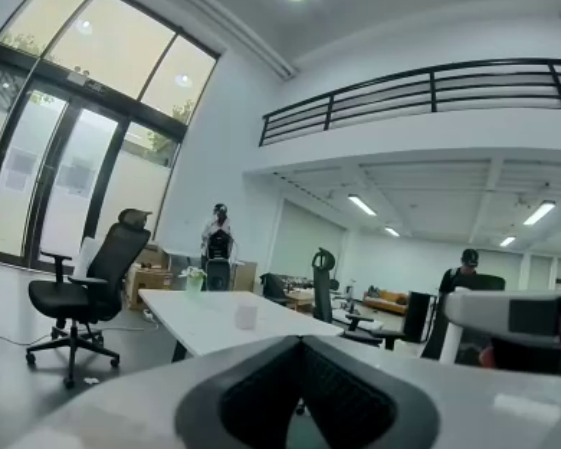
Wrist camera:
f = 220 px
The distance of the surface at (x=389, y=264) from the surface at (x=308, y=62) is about 5.36m.
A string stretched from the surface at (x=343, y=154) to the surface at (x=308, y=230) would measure 3.02m.
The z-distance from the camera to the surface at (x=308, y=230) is 5.39m.
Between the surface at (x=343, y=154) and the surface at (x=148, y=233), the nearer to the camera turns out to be the surface at (x=148, y=233).
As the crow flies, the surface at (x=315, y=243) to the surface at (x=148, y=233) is 4.60m.
